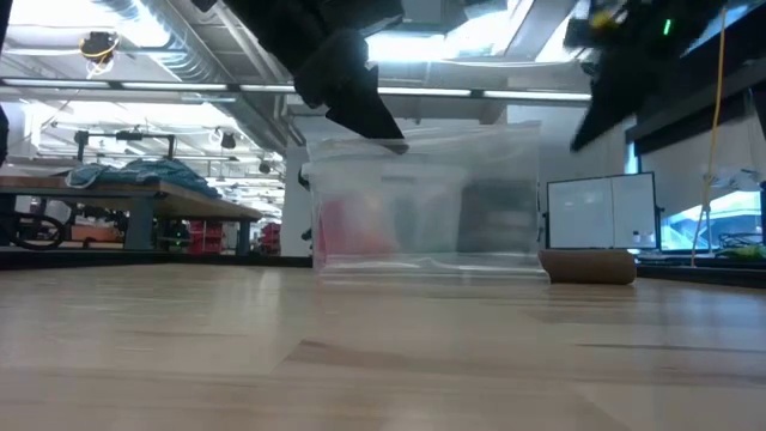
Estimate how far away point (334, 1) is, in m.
0.304
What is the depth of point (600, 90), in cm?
37.9
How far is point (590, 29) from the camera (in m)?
0.376
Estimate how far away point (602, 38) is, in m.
0.389
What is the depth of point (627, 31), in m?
0.375
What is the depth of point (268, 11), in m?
0.300
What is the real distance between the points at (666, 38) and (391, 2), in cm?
26.3
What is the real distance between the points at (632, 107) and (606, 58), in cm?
6.6
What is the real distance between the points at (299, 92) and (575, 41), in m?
0.305
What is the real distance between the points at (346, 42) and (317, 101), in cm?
4.1
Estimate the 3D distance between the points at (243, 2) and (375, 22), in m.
0.112
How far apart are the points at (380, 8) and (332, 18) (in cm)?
3.9
